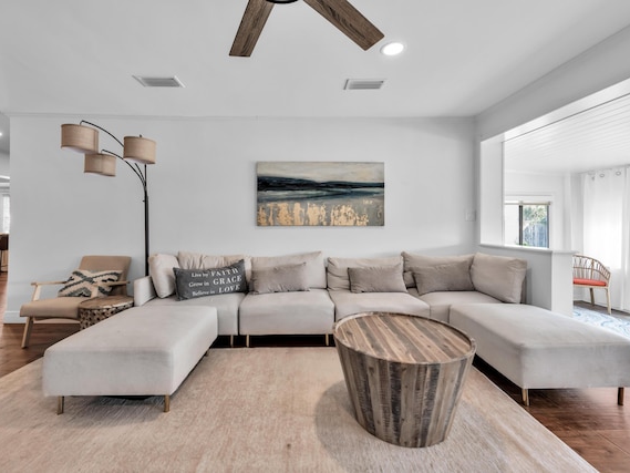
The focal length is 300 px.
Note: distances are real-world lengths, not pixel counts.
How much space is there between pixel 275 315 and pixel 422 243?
84.8 inches

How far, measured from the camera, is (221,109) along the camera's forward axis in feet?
11.4

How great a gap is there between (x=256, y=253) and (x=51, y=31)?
2655 mm

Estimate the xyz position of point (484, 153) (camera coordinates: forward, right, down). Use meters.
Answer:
(3.85, 2.10, -1.04)

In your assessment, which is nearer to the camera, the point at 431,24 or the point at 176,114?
the point at 431,24

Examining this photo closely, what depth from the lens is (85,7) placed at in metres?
1.82

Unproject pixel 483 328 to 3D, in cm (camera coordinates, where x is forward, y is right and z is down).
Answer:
(238, 129, 71)

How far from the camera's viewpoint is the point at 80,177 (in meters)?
3.64

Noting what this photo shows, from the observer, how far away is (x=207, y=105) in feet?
11.1

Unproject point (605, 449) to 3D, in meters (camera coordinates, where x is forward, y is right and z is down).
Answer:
(1.66, 1.53, 1.12)

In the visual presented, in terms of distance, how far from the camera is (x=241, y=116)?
12.2 feet

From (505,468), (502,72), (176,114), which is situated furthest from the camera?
(176,114)

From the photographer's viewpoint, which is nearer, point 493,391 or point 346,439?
point 346,439

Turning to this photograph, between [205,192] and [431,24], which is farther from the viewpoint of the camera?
[205,192]

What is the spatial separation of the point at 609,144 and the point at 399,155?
2.72 metres

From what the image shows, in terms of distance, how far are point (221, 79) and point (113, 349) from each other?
2398 mm

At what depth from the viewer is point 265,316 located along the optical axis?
2.85 metres

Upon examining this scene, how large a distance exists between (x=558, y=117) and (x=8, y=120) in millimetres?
6358

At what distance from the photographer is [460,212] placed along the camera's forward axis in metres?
3.96

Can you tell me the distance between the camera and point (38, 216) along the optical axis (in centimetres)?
360

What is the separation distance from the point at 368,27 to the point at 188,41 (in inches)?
57.1

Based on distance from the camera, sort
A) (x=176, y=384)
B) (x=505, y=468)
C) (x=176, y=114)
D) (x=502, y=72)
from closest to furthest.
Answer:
(x=505, y=468) → (x=176, y=384) → (x=502, y=72) → (x=176, y=114)

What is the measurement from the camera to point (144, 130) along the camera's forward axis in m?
3.66
